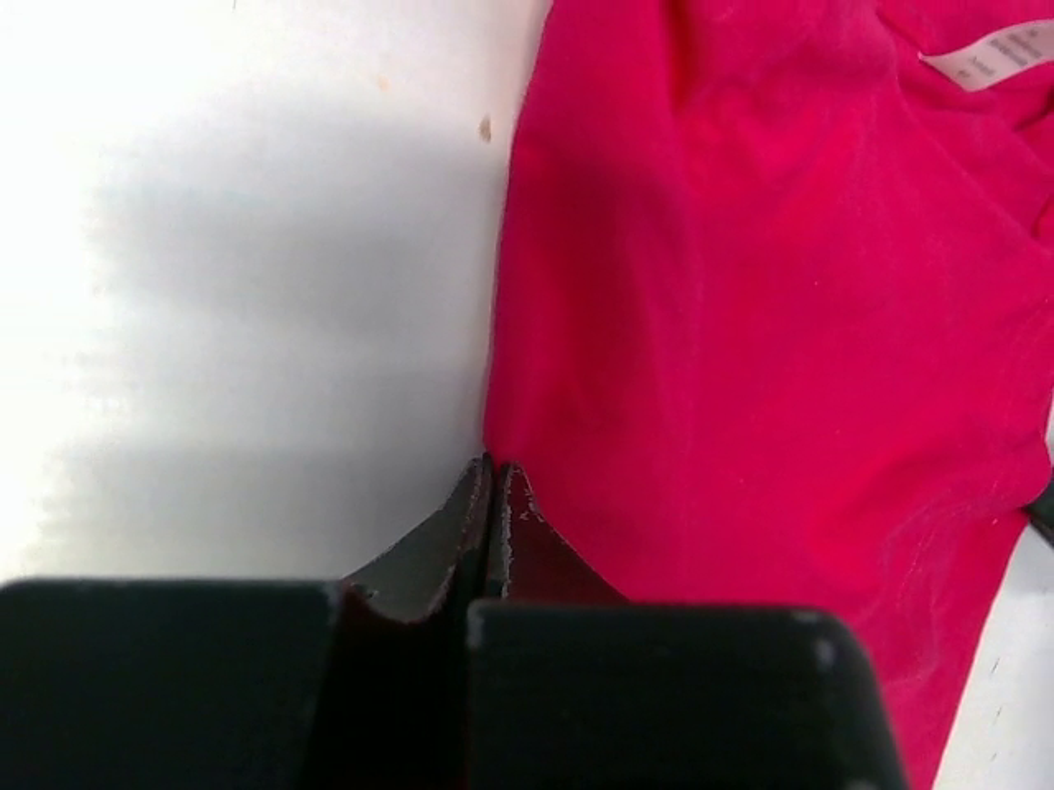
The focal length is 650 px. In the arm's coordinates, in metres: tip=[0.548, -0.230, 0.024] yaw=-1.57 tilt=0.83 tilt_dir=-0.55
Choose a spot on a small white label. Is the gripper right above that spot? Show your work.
Small white label: at (1015, 48)
Spot straight below the gripper: (497, 474)
Offset right in the picture ≈ 0.154 m
Offset up in the picture ≈ 0.110 m
Picture right, in the arm's axes = (cos(yaw), sin(yaw)) = (cos(-1.57), sin(-1.57)) = (0.001, -1.000)
Picture up, in the arm's axes = (-sin(yaw), cos(yaw)) = (1.000, 0.001)
Move = offset right · picture right + offset up · picture up = 0.154 · (0.001, -1.000) + 0.110 · (1.000, 0.001) = (0.110, -0.154) m
Goal = tip + move = (0.548, -0.230) + (0.110, -0.154) = (0.658, -0.384) m
Length of the move = √(0.110² + (-0.154)²) = 0.189 m
Lined up (within 0.02 m)? 0.189 ≥ 0.02, so no
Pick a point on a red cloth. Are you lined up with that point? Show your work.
Red cloth: at (774, 371)
Spot straight below the gripper: (497, 474)
Offset right in the picture ≈ 0.086 m
Offset up in the picture ≈ 0.019 m
Picture right, in the arm's axes = (cos(yaw), sin(yaw)) = (cos(-1.57), sin(-1.57)) = (0.001, -1.000)
Picture up, in the arm's axes = (-sin(yaw), cos(yaw)) = (1.000, 0.001)
Move = offset right · picture right + offset up · picture up = 0.086 · (0.001, -1.000) + 0.019 · (1.000, 0.001) = (0.019, -0.086) m
Goal = tip + move = (0.548, -0.230) + (0.019, -0.086) = (0.567, -0.316) m
Length of the move = √(0.019² + (-0.086)²) = 0.088 m
Lined up (within 0.02 m)? 0.088 ≥ 0.02, so no
